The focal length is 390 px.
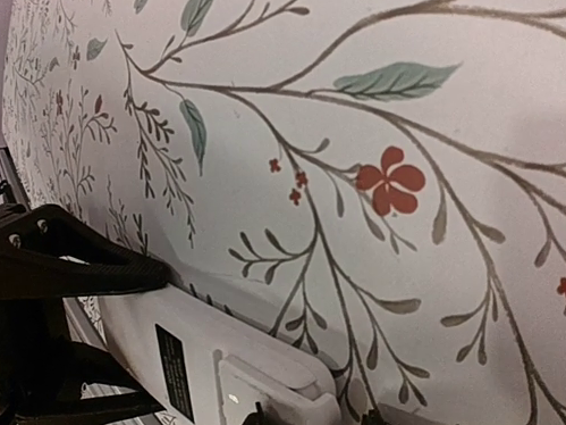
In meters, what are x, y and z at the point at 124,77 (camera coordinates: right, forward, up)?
(-0.072, 0.158, 0.060)

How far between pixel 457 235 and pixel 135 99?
13.7cm

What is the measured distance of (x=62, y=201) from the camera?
251 millimetres

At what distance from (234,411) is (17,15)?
51.7cm

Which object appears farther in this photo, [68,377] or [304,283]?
[68,377]

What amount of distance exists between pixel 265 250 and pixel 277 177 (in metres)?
0.021

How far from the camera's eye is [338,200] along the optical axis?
3.56 inches

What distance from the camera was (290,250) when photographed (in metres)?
0.103

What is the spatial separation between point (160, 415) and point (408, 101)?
206mm

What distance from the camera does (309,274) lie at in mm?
100

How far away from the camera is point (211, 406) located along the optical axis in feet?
0.368

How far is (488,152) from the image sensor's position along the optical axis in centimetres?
6.5

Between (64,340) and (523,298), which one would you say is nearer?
(523,298)

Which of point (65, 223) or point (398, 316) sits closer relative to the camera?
point (398, 316)

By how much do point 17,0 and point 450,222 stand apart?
22.09 inches

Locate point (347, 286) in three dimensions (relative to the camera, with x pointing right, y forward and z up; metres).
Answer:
(0.016, 0.092, -0.018)

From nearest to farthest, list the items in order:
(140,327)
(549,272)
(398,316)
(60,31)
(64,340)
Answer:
(549,272), (398,316), (140,327), (64,340), (60,31)

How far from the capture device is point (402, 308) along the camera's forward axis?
83 mm

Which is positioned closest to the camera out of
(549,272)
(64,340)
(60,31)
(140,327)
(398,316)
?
(549,272)

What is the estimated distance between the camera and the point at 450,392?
7.6 cm

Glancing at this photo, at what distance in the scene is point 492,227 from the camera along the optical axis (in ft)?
0.218

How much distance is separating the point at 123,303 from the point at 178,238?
41mm

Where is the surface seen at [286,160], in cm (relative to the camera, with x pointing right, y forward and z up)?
(0.1, 10.0, 1.3)
